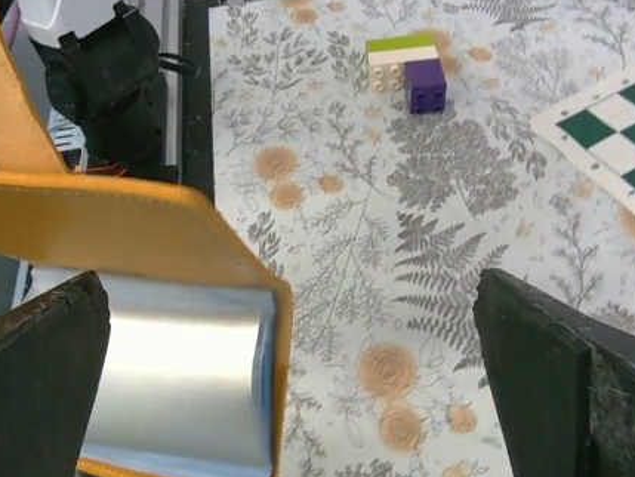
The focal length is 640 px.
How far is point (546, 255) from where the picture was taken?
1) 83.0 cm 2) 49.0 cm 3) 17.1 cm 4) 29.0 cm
2

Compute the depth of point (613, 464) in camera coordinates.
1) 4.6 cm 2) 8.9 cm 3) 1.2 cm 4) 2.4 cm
2

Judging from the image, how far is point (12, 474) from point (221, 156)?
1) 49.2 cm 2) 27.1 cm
1

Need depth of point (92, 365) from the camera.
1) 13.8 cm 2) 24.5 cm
1

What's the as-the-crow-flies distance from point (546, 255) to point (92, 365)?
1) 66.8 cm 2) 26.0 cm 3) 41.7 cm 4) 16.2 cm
3

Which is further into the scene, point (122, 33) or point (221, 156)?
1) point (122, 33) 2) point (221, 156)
2

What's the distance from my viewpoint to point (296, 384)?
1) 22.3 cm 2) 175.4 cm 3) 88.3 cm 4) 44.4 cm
4

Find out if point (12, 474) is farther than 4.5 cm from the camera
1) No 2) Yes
2

